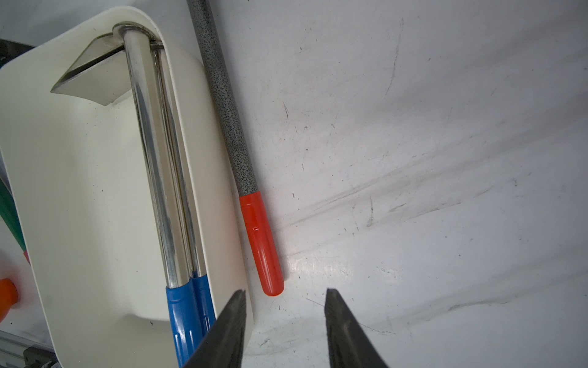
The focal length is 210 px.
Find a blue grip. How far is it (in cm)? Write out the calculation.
Pixel: (182, 304)
Endpoints: (171, 326), (200, 321)
Span in pixels = sqrt((200 - 171)^2 + (326 - 321)^2) = 29 px
Real span: about 2.9 cm
Distance = focal length * real span / span in pixels = 210 * 2.9 / 29 = 21.0 cm
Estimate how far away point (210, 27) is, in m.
0.210
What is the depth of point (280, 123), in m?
0.225
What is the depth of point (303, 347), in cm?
25.2
